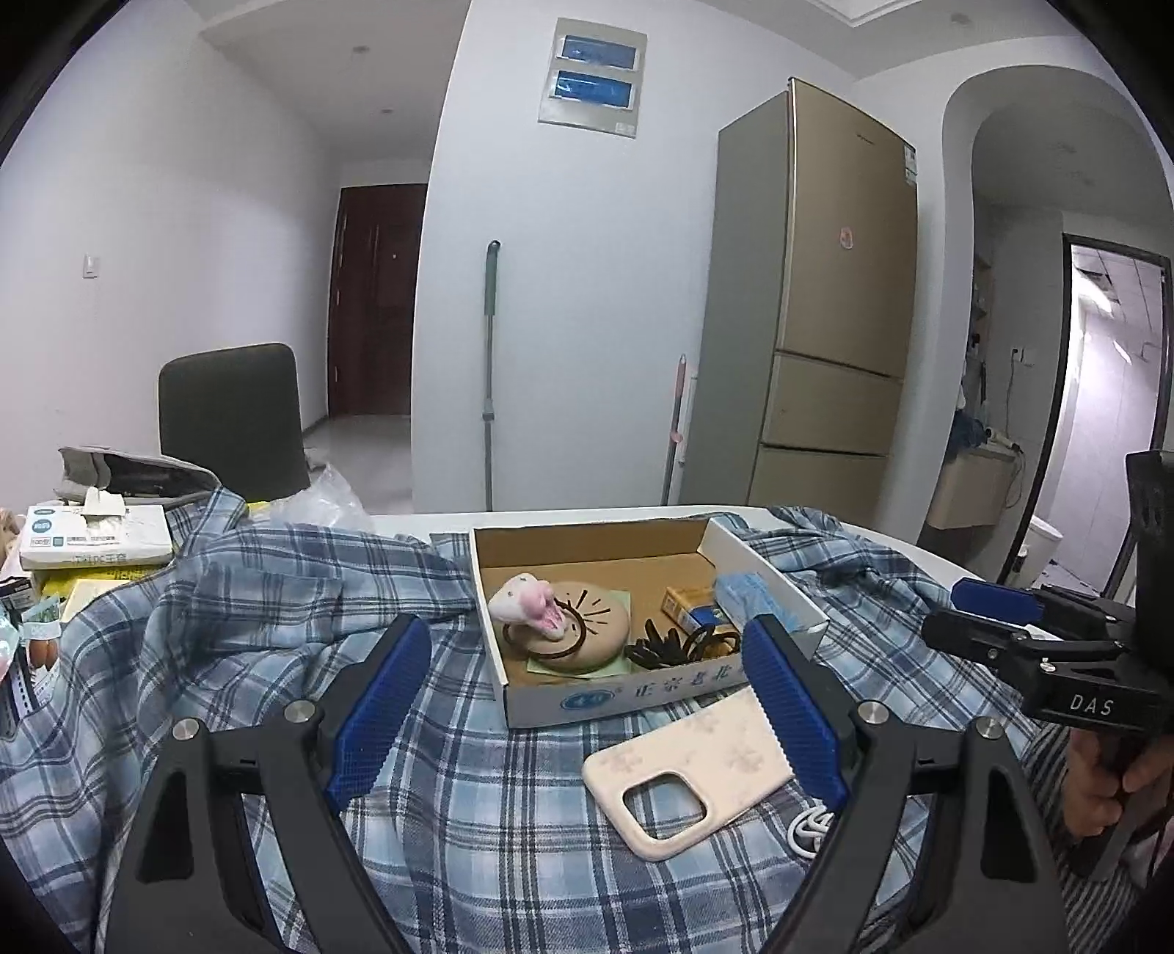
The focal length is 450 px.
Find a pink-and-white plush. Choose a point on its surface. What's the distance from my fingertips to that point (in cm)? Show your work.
Where the fingertips would meet: pixel (585, 613), depth ≈ 13.1 cm
Pink-and-white plush: pixel (524, 599), depth ≈ 27.6 cm
Ahead = object depth - fingertip depth = 27.6 - 13.1 = 14.5 cm
Right of the fingertips ≈ -3.9 cm
Down from the fingertips ≈ 3.0 cm
Total distance = √(ahead² + right² + down²) = √(14.5² + (-3.9)² + 3.0²) = 15.3 cm
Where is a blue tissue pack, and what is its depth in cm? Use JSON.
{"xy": [756, 595], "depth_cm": 30.5}
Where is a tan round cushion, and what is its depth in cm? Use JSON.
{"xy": [594, 632], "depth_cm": 29.3}
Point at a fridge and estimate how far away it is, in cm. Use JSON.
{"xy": [814, 331], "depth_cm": 100.6}
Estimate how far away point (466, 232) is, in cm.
118.2
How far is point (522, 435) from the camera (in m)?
1.457
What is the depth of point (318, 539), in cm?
30.0
